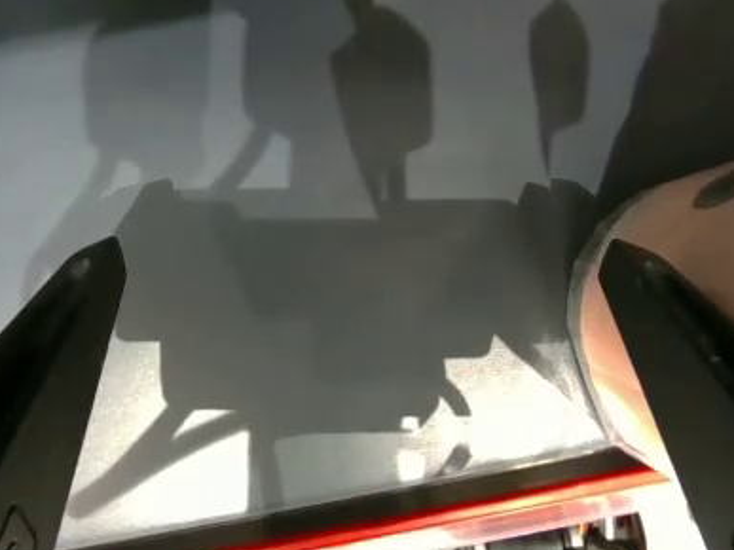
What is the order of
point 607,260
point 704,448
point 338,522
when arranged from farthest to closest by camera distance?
point 338,522 → point 607,260 → point 704,448

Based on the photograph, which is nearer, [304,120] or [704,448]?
[704,448]

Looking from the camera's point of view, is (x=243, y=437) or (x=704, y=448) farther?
(x=243, y=437)

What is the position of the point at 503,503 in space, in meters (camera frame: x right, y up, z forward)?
(0.037, -0.062, 0.171)

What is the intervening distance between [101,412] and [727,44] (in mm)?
193

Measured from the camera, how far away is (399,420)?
16.8cm

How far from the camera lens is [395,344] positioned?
0.548 ft

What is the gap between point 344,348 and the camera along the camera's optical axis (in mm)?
165

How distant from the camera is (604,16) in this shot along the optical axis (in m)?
0.171

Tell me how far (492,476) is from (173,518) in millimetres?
87

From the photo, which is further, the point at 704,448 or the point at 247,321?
the point at 247,321

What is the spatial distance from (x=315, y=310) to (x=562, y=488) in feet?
0.273

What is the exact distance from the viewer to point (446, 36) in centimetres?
16.6

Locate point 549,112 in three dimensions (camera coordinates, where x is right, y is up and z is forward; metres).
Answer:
(0.048, 0.043, 0.170)

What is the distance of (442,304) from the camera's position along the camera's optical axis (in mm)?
168

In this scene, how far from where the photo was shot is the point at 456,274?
0.169 m

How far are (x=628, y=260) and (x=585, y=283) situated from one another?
41 millimetres

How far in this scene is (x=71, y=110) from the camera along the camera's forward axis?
15.6cm

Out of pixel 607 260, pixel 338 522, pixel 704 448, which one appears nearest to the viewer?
pixel 704 448

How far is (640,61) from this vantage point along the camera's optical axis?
0.172 metres

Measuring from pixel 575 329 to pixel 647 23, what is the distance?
0.083 meters

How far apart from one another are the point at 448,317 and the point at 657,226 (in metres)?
0.054

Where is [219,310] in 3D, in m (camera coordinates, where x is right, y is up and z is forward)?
(-0.039, -0.009, 0.161)
